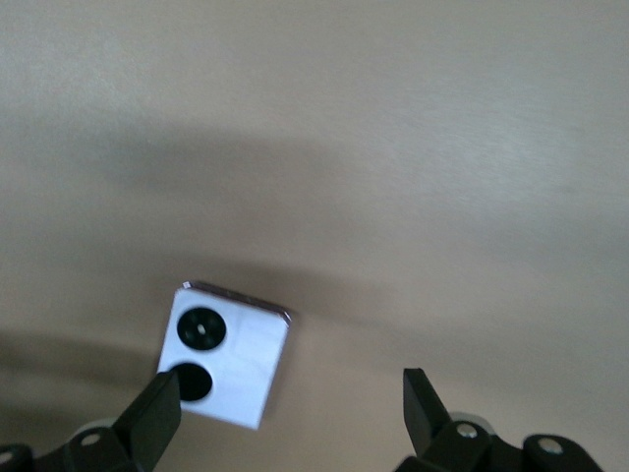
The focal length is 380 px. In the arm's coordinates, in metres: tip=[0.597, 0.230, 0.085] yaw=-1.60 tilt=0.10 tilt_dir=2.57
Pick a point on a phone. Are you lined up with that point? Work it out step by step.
Phone: at (230, 359)
Where the gripper would land: (305, 301)
Error right in the image ≈ -0.049 m
Error up in the image ≈ -0.034 m
Image right, in the arm's axes = (cos(yaw), sin(yaw)) = (cos(-1.60), sin(-1.60)) = (-0.029, -1.000)
Image up, in the arm's axes = (-sin(yaw), cos(yaw)) = (1.000, -0.029)
Move = error right × image right + error up × image up = -0.049 × (-0.029, -1.000) + (-0.034) × (1.000, -0.029) = (-0.033, 0.050) m
Goal = tip + move = (0.597, 0.230) + (-0.033, 0.050) = (0.564, 0.280) m
Distance to move = √((-0.033)² + 0.050²) = 0.060 m
Lined up (within 0.02 m)? 0.060 ≥ 0.02, so no
